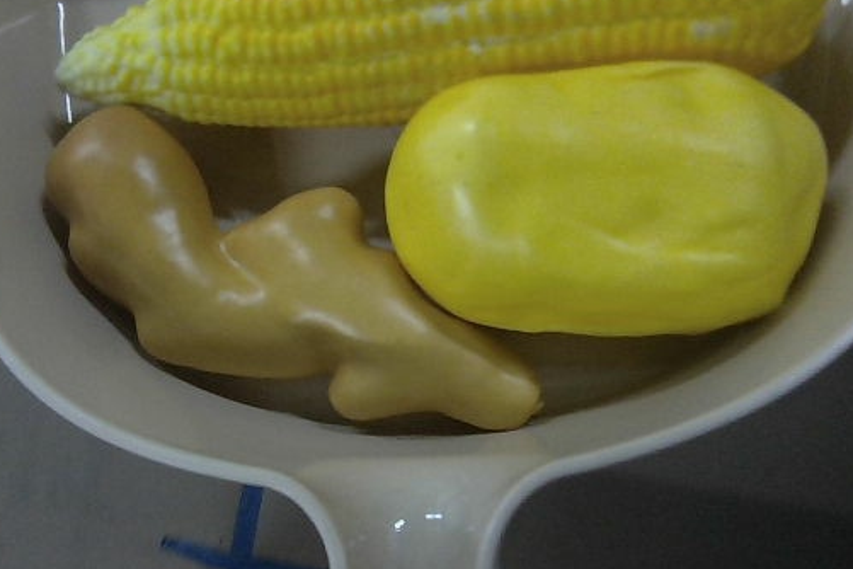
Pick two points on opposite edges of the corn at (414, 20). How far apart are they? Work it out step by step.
Physical span ≈ 16.6 cm
Opposite edges: (85, 34), (824, 4)
Apparent span = √((824 - 85)² + (34 - 4)²) = 740 px
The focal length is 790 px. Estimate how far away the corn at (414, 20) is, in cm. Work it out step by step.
Distance from the camera = focal length × physical span / apparent span = 790 × 16.6 / 740 = 17.7 cm
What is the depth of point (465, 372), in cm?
17.2
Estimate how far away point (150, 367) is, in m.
0.190
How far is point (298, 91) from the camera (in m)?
0.182
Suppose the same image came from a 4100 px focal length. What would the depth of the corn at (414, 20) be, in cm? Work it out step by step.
Distance from the camera = focal length × physical span / apparent span = 4100 × 16.6 / 740 = 92.0 cm
